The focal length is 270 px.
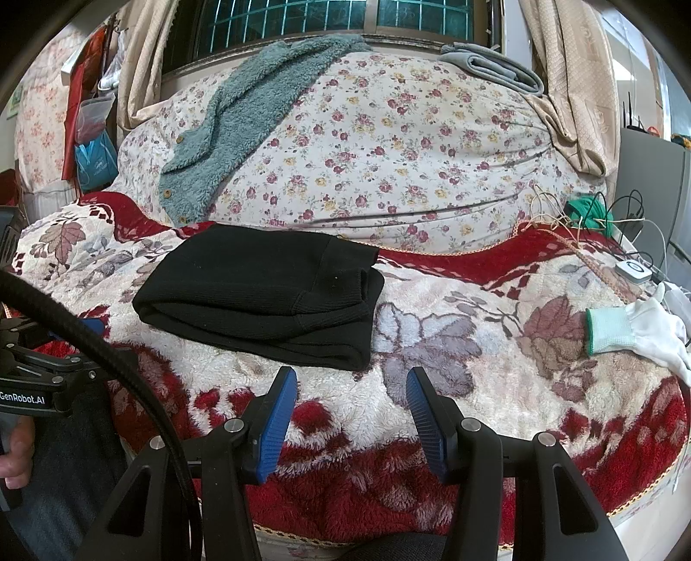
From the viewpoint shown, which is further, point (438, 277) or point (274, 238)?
point (438, 277)

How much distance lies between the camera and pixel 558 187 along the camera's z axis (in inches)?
18.34

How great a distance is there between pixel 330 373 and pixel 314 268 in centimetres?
9.8

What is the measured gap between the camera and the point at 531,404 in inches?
7.73

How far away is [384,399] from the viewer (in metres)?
0.198

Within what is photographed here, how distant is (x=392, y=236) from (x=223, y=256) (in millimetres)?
378

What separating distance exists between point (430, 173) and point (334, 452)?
0.579 m

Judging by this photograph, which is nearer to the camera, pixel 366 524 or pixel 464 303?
pixel 366 524

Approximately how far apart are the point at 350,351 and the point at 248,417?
118 millimetres

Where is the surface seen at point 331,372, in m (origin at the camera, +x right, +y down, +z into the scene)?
(-0.013, 0.052, 0.205)

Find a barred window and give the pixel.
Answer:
(346, 17)

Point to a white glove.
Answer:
(639, 327)

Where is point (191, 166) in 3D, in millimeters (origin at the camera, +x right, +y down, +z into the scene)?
(-432, -386, 571)

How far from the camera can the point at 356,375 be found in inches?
8.07

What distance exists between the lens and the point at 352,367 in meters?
0.203

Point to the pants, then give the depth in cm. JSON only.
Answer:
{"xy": [258, 297], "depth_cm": 20.0}

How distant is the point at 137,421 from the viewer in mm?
154

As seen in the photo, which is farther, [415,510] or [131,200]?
[131,200]

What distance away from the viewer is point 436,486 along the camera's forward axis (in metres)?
0.140

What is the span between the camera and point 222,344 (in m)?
0.215
